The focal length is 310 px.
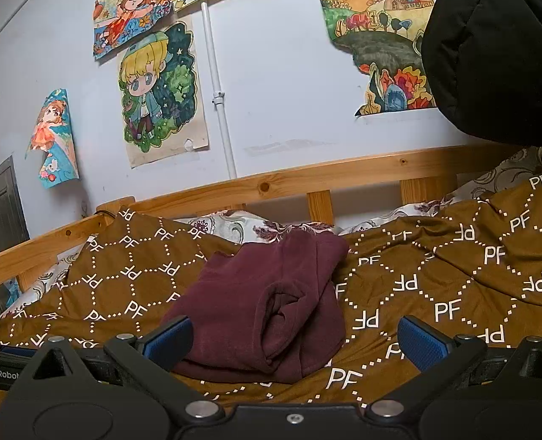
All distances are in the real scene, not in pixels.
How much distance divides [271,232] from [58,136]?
2.282ft

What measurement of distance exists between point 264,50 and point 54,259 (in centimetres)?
66.2

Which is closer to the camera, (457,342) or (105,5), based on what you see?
(457,342)

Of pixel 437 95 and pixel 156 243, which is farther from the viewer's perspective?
pixel 156 243

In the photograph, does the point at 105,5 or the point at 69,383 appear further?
the point at 105,5

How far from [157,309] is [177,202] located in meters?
0.318

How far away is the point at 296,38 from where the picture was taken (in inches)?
24.30

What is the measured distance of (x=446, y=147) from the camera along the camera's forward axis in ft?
1.730

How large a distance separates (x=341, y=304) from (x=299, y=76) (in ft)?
1.627

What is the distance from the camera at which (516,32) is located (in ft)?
0.724

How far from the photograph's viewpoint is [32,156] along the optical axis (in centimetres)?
92.7

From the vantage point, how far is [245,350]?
0.295m

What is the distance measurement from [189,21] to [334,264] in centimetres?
69.9

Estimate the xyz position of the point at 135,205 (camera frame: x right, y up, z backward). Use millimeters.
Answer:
(-344, 40, -743)

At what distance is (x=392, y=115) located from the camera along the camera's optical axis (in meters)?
0.600

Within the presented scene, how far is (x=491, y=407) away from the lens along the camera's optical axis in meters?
0.042

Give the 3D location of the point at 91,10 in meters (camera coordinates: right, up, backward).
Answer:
(-0.610, 0.703, -0.743)

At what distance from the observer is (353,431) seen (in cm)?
4.5

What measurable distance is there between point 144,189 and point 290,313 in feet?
2.063

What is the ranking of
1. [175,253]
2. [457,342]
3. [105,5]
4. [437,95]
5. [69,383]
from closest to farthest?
1. [69,383]
2. [457,342]
3. [437,95]
4. [175,253]
5. [105,5]

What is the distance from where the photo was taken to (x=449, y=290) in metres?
0.322

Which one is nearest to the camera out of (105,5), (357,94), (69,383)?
(69,383)

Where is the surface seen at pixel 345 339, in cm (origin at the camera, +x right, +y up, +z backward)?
(8.5, -13.7, -33.4)
